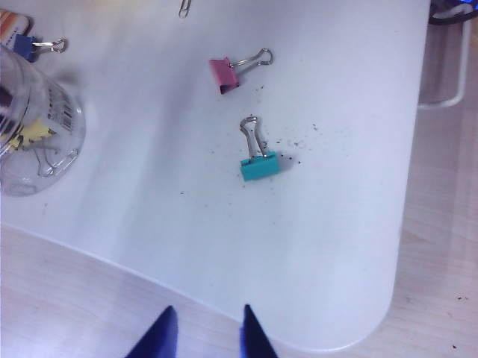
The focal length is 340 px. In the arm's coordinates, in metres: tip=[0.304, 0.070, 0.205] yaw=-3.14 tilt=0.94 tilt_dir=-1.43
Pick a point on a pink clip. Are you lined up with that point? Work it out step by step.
Pink clip: pixel (222, 68)
Where the gripper would land if it went straight down: (269, 311)
Error right in the picture ≈ -0.032 m
Error up in the picture ≈ 0.173 m
Picture right, in the arm's axes = (cos(yaw), sin(yaw)) = (cos(-3.14), sin(-3.14)) = (-1.000, -0.002)
Picture up, in the arm's axes = (-sin(yaw), cos(yaw)) = (0.002, -1.000)
Move = error right * picture right + error up * picture up = -0.032 * (-1.000, -0.002) + 0.173 * (0.002, -1.000) = (0.032, -0.173) m
Target = tip + move = (0.304, 0.070) + (0.032, -0.173) = (0.336, -0.103) m
Length of the move = sqrt(0.032^2 + (-0.173)^2) = 0.176 m
Lined up (within 0.02 m)? 0.176 >= 0.02, so no
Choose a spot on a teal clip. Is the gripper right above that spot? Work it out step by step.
Teal clip: pixel (258, 167)
Where the gripper would land if it went straight down: (269, 311)
Error right in the picture ≈ -0.005 m
Error up in the picture ≈ 0.090 m
Picture right, in the arm's axes = (cos(yaw), sin(yaw)) = (cos(-3.14), sin(-3.14)) = (-1.000, -0.002)
Picture up, in the arm's axes = (-sin(yaw), cos(yaw)) = (0.002, -1.000)
Move = error right * picture right + error up * picture up = -0.005 * (-1.000, -0.002) + 0.090 * (0.002, -1.000) = (0.005, -0.090) m
Target = tip + move = (0.304, 0.070) + (0.005, -0.090) = (0.309, -0.020) m
Length of the move = sqrt(0.005^2 + (-0.090)^2) = 0.090 m
Lined up (within 0.02 m)? 0.090 >= 0.02, so no
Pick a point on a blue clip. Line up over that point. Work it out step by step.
Blue clip: pixel (27, 45)
Where the gripper would land if it went straight down: (269, 311)
Error right in the picture ≈ -0.218 m
Error up in the picture ≈ 0.222 m
Picture right, in the arm's axes = (cos(yaw), sin(yaw)) = (cos(-3.14), sin(-3.14)) = (-1.000, -0.002)
Picture up, in the arm's axes = (-sin(yaw), cos(yaw)) = (0.002, -1.000)
Move = error right * picture right + error up * picture up = -0.218 * (-1.000, -0.002) + 0.222 * (0.002, -1.000) = (0.218, -0.222) m
Target = tip + move = (0.304, 0.070) + (0.218, -0.222) = (0.522, -0.152) m
Length of the move = sqrt(0.218^2 + (-0.222)^2) = 0.311 m
Lined up to begin with (within 0.02 m)? 0.311 >= 0.02, so no
